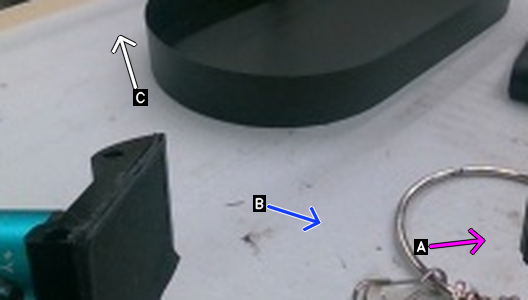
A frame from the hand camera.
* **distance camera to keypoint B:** 23 cm
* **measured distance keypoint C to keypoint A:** 25 cm
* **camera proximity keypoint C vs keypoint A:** Keypoint A
